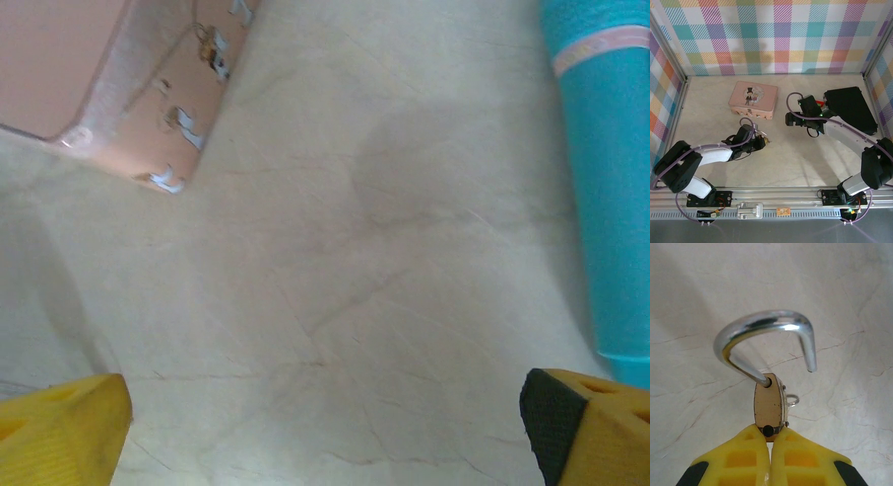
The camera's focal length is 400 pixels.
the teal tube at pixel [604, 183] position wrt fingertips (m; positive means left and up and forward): [-0.121, 0.021, 0.098]
